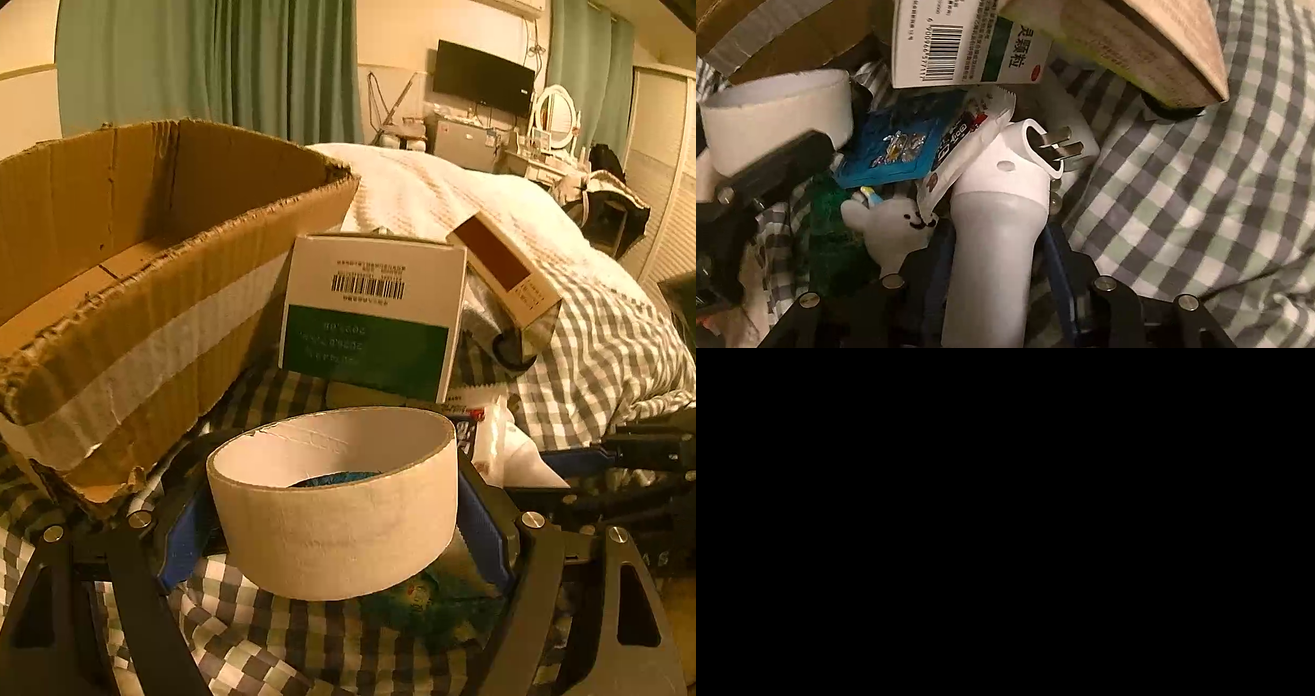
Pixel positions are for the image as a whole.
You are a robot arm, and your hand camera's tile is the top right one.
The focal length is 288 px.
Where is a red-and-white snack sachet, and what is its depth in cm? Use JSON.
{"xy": [968, 140], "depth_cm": 12.1}
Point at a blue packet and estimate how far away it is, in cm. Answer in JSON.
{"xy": [893, 150], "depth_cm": 15.2}
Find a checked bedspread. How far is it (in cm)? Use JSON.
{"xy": [1232, 168], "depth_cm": 9.2}
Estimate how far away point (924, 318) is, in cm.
6.8
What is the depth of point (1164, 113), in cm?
12.2
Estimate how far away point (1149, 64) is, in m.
0.085
